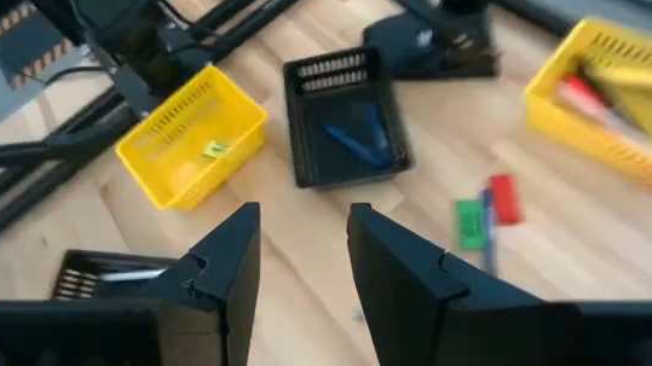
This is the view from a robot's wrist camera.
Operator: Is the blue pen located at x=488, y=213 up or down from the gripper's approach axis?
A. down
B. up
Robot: A.
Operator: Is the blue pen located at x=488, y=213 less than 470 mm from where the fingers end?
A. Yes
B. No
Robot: A.
